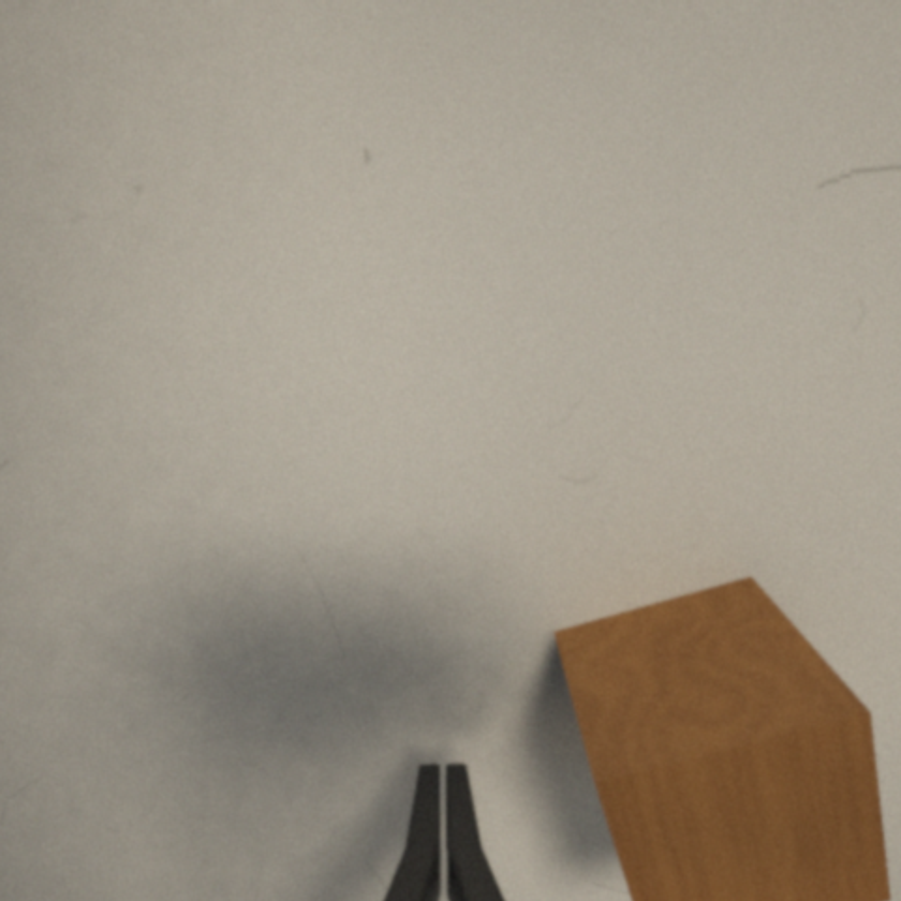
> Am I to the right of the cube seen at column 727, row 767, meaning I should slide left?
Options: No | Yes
No
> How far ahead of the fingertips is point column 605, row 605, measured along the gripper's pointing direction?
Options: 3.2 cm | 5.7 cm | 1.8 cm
1.8 cm
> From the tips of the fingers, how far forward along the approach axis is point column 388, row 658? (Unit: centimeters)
1.8 cm.
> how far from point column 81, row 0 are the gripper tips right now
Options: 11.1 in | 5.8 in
5.8 in
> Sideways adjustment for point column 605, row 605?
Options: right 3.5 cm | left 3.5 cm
right 3.5 cm
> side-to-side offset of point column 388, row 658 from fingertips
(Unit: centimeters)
Left 1.2 cm.
